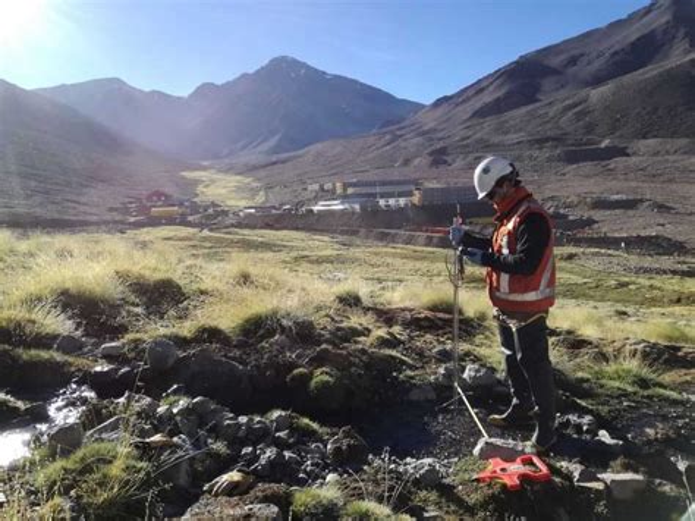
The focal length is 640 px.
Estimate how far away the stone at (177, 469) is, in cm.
429.7
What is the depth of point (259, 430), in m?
5.230
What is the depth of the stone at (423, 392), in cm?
686.3
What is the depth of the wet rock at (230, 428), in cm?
510.5
